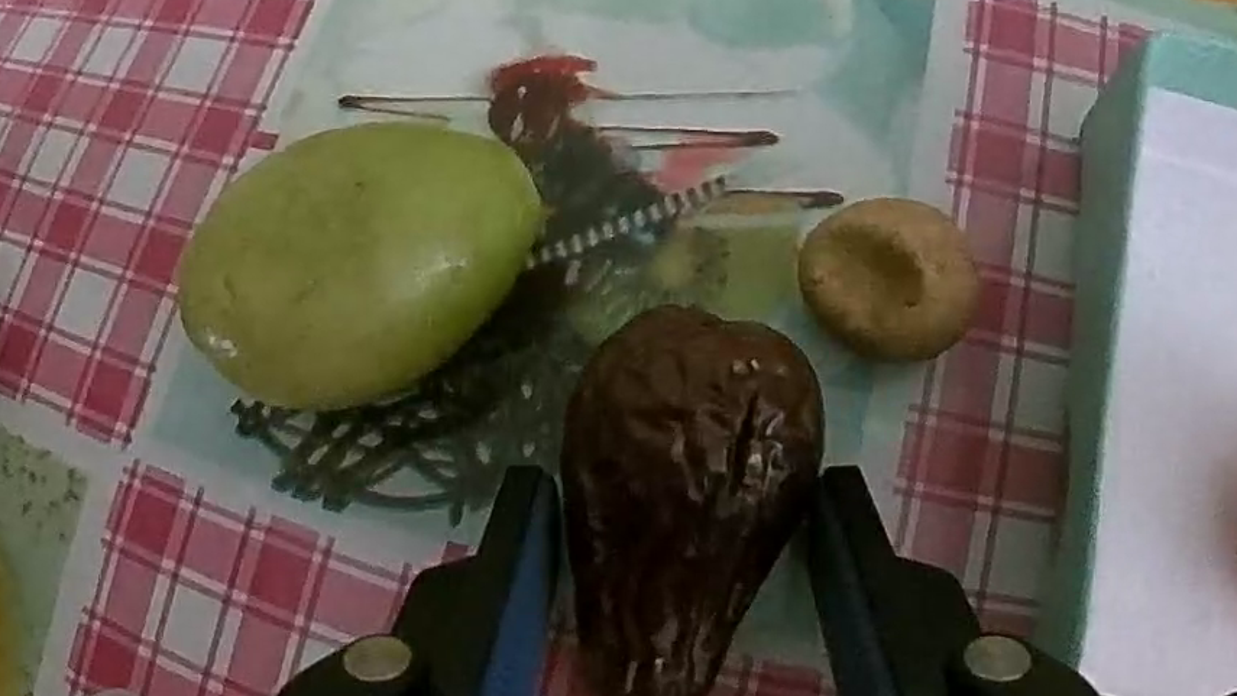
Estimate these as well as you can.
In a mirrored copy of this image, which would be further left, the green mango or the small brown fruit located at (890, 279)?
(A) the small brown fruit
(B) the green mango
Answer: A
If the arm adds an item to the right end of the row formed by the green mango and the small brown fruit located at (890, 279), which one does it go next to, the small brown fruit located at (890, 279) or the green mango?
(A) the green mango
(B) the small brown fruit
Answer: B
